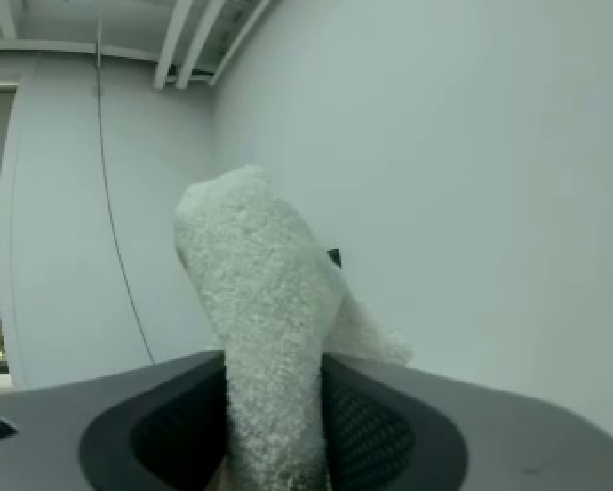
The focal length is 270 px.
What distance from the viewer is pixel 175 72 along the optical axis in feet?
5.693

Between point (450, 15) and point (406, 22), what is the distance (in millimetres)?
159

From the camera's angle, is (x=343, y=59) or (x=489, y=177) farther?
(x=343, y=59)

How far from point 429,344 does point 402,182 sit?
20.10 inches

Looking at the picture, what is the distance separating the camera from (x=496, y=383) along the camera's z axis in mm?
633

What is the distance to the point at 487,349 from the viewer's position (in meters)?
0.656

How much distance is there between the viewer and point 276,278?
10.1cm

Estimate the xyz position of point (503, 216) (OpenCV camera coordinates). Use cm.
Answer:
(49.7, -6.2, 59.9)

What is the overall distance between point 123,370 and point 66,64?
7.612 feet

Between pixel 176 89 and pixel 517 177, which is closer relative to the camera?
pixel 517 177

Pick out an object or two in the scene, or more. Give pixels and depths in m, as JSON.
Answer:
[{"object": "white wall", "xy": [507, 91], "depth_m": 0.529}, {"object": "fluffy white cloth", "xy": [260, 289], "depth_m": 0.100}]

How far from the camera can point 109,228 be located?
1.494 metres

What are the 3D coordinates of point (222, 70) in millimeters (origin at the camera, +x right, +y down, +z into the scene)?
(-614, -1322, 1693)

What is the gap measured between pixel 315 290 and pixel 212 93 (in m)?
2.463

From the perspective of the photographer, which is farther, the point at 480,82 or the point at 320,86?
the point at 320,86

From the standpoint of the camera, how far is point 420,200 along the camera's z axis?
77.5 centimetres

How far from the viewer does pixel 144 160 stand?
1.657 metres

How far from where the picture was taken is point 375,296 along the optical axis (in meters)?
0.941
